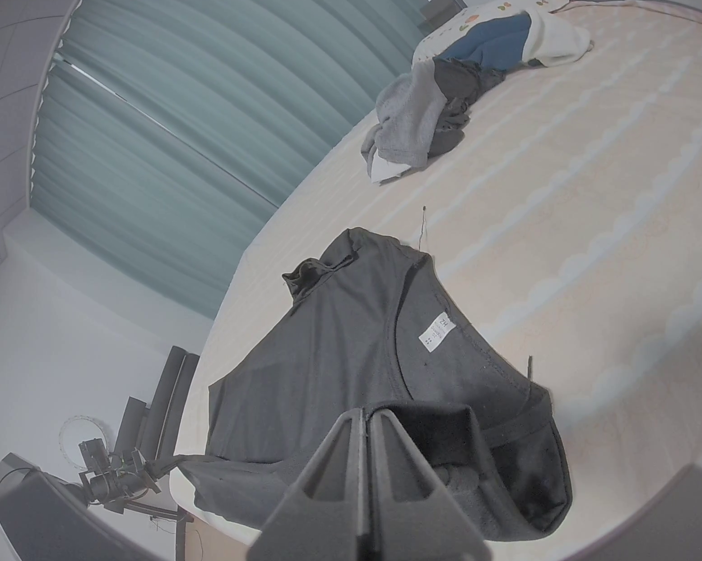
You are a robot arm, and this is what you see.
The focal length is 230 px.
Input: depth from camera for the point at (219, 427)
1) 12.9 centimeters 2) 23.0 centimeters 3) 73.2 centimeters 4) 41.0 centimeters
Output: 4)
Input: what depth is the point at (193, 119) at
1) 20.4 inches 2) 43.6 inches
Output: 2)
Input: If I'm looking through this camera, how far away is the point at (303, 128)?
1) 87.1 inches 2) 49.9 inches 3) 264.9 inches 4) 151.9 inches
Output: 2)
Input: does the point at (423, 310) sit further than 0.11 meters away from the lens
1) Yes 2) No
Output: 1)
